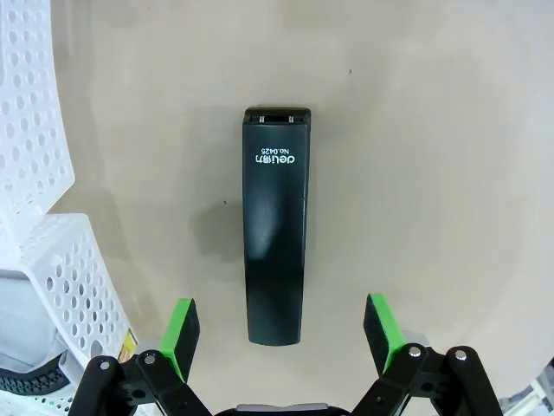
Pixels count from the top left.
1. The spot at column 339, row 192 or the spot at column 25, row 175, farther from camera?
the spot at column 339, row 192
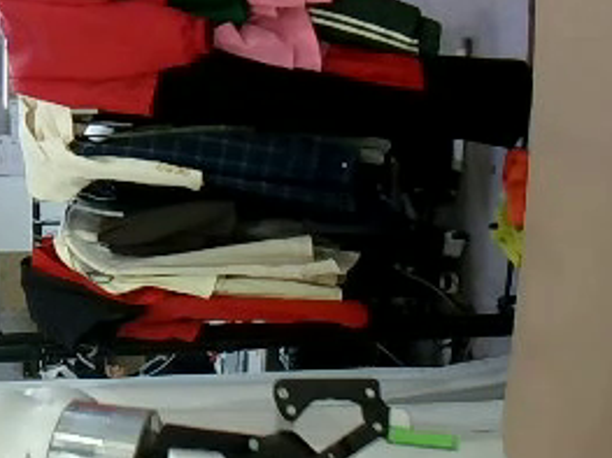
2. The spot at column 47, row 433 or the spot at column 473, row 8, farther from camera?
the spot at column 473, row 8
